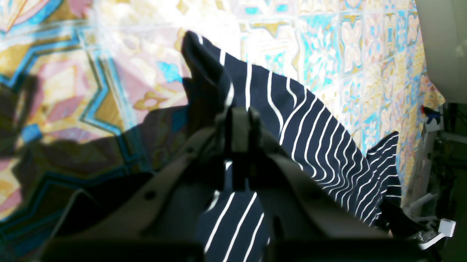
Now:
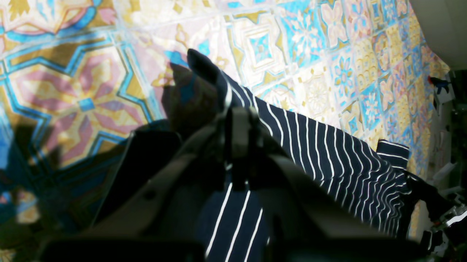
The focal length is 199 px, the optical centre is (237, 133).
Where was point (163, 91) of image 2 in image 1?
[148, 115]
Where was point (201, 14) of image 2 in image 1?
[212, 18]
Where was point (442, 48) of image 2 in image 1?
[439, 80]
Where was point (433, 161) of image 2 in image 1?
[412, 188]
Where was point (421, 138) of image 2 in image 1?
[405, 166]
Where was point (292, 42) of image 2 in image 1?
[309, 62]
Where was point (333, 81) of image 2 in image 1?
[341, 108]
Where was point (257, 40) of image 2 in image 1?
[272, 57]
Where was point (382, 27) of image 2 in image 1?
[392, 54]
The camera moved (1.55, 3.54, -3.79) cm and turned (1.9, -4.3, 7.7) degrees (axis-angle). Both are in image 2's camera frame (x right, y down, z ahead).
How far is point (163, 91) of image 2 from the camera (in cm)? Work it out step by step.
Same point in image 1: (148, 115)
Lens distortion: small
Corrected for the turn = (148, 115) rotated by (-1.9, 4.3, -7.7) degrees = (164, 133)
Parallax in y = 133 - 91 = 42 px
Pixels from centre = 133 - 133 = 0 px
Depth = (focal length * move down - pixels from centre * move ahead) / parallax = (199 * 3.54 - 0 * (-3.79)) / 42 = (704.46 - 0) / 42 = 704.46 / 42 = 16.8 cm
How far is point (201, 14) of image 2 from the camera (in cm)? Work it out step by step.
Same point in image 1: (212, 18)
Lens distortion: small
Corrected for the turn = (212, 18) rotated by (-1.9, 4.3, -7.7) degrees = (213, 31)
Parallax in y = 31 - 14 = 17 px
Pixels from centre = 31 - 133 = -102 px
Depth = (focal length * move down - pixels from centre * move ahead) / parallax = (199 * 3.54 - (-102) * (-3.79)) / 17 = (704.46 - 386.58) / 17 = 317.88 / 17 = 18.7 cm
